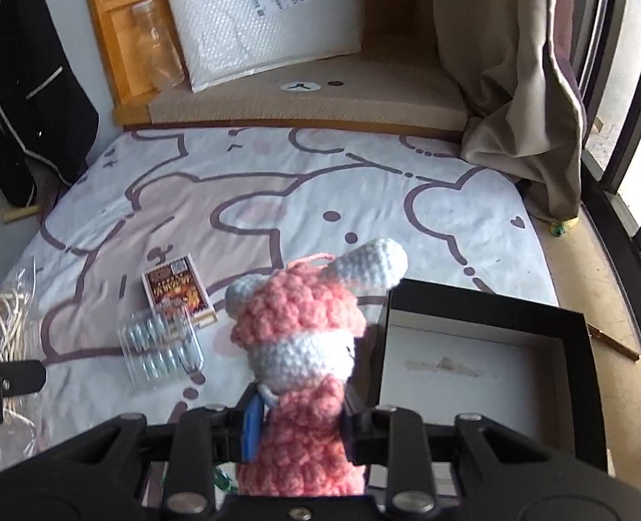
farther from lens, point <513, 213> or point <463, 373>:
Point <513, 213>.
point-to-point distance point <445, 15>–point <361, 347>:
70.6 cm.
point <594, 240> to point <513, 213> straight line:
20.2 cm.
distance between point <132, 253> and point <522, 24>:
61.3 cm.
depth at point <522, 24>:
41.8 cm.
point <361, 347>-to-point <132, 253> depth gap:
8.2 cm.
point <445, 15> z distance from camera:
65.5 cm.
